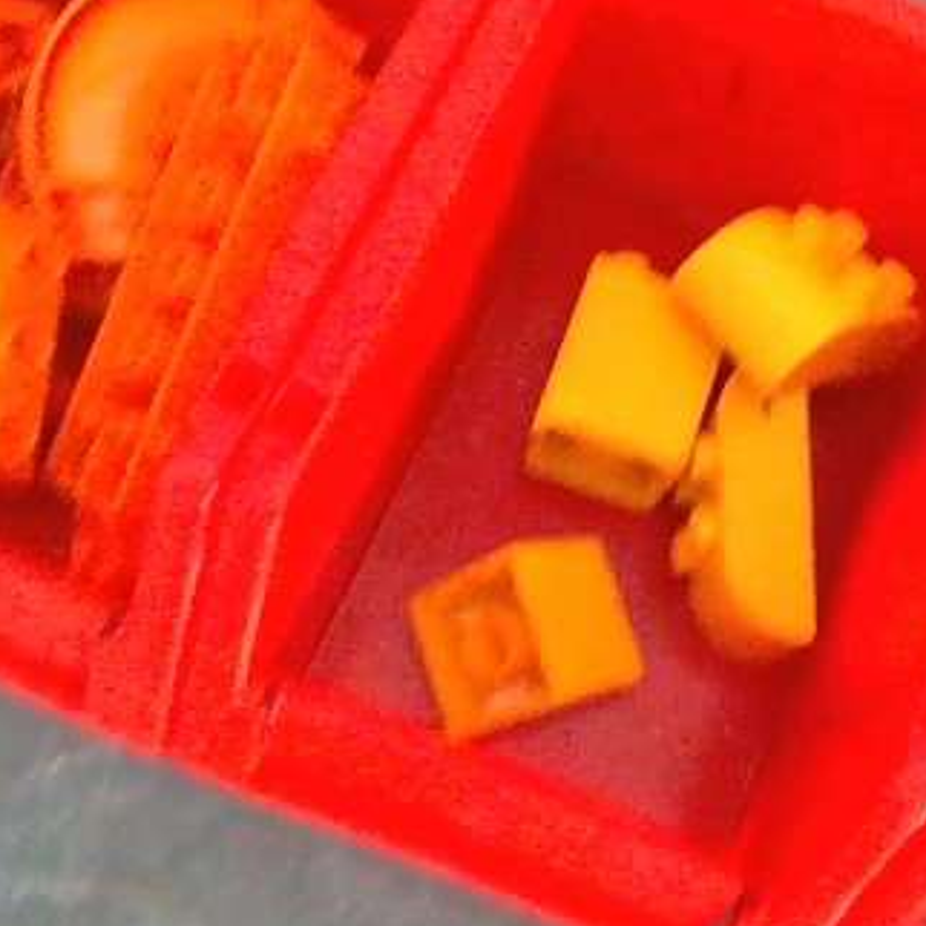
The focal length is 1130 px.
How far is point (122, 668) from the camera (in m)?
0.193
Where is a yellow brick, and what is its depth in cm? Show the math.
Pixel: (628, 389)
Opposite edges: (591, 493), (667, 285)
Apparent span = √((667 − 591)² + (493 − 285)²) = 221 px
Physical span ≈ 4.8 cm
Depth = focal length × physical span / apparent span = 1130 × 4.8 / 221 = 24.5 cm
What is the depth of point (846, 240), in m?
0.237
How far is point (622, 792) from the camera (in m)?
0.247
